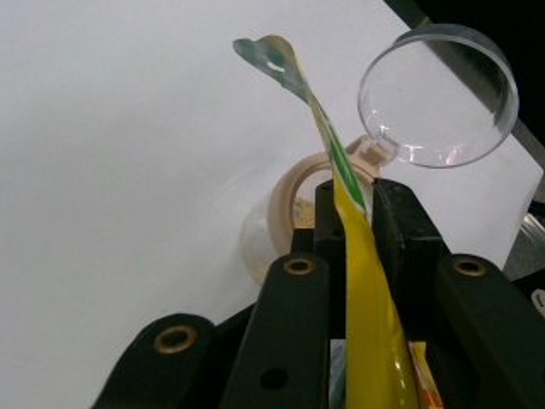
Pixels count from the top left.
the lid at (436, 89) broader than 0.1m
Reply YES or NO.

NO

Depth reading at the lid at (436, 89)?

0.192m

